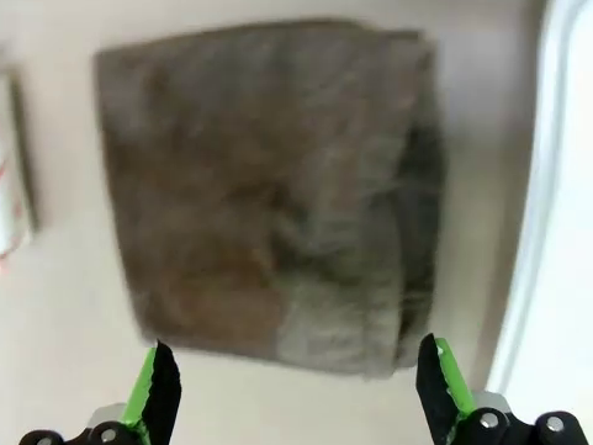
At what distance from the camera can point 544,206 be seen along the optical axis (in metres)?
0.151

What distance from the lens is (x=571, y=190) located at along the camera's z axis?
164mm

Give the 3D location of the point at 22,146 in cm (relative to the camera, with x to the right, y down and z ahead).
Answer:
(-17.7, -5.0, 25.2)

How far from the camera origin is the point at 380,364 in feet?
0.663

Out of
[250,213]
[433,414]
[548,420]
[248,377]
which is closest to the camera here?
[548,420]

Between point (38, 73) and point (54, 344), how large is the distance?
0.208 m

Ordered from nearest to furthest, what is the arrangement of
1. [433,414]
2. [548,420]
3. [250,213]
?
[548,420] < [433,414] < [250,213]

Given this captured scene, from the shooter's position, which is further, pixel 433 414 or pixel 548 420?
pixel 433 414

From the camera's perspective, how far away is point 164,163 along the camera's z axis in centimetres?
21.3

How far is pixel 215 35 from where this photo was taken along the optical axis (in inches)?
7.18

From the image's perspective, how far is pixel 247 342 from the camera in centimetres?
23.3

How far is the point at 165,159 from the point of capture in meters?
0.211

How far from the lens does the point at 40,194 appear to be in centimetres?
26.0

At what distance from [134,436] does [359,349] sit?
0.127m

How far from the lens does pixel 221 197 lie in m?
0.207

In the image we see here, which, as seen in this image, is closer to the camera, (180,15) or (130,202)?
(180,15)

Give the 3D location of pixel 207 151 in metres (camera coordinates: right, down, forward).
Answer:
(-0.041, -0.033, 0.202)

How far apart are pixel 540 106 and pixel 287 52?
10.0 cm

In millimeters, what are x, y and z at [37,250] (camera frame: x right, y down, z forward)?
(-181, 20, 279)

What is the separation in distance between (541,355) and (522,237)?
0.080 meters

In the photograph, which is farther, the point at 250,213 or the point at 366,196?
the point at 250,213

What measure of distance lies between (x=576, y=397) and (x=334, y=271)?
0.151 meters

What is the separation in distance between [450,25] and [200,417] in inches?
10.90
